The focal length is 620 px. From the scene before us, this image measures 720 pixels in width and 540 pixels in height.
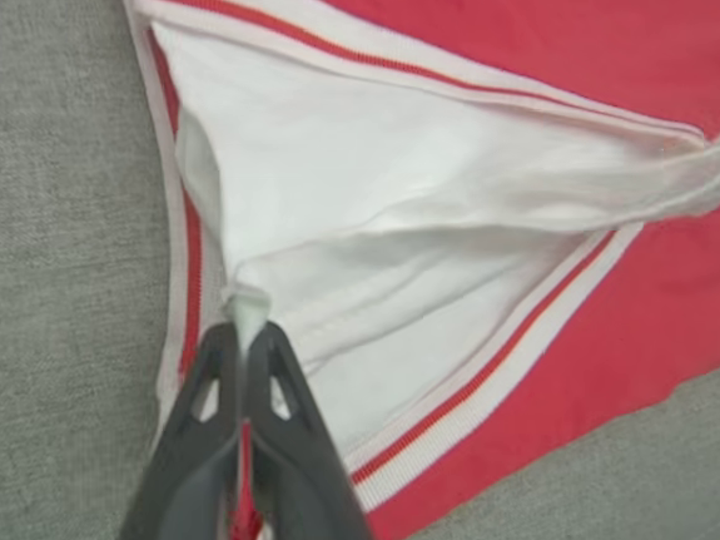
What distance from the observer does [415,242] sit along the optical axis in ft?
0.547

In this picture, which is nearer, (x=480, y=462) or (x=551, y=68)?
(x=480, y=462)

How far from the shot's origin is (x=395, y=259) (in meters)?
0.164

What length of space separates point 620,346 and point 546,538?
6.4 cm

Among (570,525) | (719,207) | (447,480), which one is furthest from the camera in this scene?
(719,207)

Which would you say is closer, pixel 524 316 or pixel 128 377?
pixel 128 377

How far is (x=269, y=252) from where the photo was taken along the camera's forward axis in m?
0.141

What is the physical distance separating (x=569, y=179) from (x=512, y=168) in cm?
1.8

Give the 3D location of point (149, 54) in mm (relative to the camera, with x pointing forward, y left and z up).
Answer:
(149, 53, 55)

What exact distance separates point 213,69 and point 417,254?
7.1cm

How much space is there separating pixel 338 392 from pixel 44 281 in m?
0.078

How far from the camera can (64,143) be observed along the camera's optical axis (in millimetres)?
134

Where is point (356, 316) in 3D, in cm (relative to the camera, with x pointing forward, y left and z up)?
(15.7, 0.1, -1.2)

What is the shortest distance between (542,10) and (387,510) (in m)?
0.164

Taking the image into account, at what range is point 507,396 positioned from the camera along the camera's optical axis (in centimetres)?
18.3

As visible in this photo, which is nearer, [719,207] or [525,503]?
[525,503]

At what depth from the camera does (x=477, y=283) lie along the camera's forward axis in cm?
18.2

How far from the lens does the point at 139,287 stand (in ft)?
0.447

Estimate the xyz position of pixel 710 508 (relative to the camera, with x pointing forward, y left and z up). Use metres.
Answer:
(0.232, -0.119, -0.082)

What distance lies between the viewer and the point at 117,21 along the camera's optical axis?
0.486ft

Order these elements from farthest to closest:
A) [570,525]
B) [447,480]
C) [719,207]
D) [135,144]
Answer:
1. [719,207]
2. [570,525]
3. [447,480]
4. [135,144]

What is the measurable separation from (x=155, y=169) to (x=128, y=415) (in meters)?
0.060

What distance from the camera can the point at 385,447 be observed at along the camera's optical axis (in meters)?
0.161
